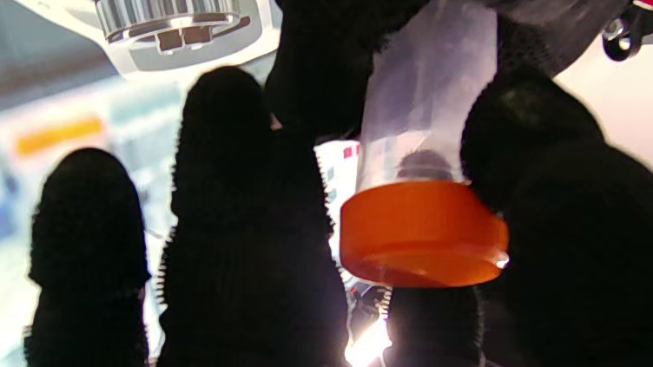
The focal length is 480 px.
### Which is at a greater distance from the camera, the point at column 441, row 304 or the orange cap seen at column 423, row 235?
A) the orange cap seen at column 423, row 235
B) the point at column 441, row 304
B) the point at column 441, row 304

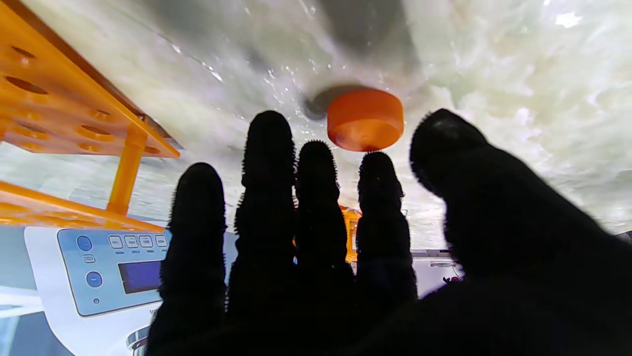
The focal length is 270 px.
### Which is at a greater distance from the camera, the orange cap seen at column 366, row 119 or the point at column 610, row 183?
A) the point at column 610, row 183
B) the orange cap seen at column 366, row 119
A) the point at column 610, row 183

